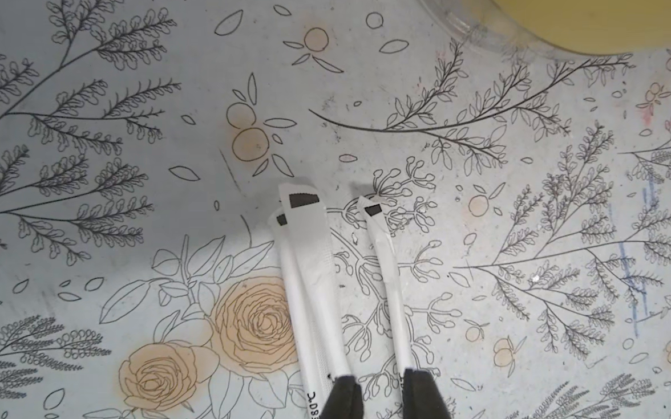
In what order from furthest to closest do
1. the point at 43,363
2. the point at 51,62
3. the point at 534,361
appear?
the point at 534,361 > the point at 43,363 > the point at 51,62

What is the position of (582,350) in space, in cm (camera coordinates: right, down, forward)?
(12.0, 6.4, 18.2)

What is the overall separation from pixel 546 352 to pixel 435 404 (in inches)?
5.01

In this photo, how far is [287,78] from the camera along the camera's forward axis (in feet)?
0.449

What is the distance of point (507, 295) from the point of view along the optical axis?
6.65 inches

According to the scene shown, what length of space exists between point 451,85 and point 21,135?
0.480 ft

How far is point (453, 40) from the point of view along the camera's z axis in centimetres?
14.0

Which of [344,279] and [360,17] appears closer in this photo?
[360,17]

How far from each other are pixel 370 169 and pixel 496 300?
81 mm

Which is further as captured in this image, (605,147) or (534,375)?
(534,375)

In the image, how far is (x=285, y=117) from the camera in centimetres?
14.0

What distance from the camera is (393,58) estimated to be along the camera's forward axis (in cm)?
13.9

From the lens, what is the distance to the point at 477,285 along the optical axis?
166mm

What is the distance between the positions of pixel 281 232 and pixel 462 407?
0.114 metres

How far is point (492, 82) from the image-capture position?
14.5 centimetres

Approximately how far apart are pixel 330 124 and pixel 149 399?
11.7 centimetres

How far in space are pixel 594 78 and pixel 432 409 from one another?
14.5cm

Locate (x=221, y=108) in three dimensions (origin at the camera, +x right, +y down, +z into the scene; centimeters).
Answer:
(-3.9, -3.3, 13.7)

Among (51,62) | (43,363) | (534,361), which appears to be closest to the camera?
(51,62)

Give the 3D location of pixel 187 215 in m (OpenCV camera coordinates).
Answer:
(-0.051, 0.001, 0.145)

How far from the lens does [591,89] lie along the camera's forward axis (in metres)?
0.151

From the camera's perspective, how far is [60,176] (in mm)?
137
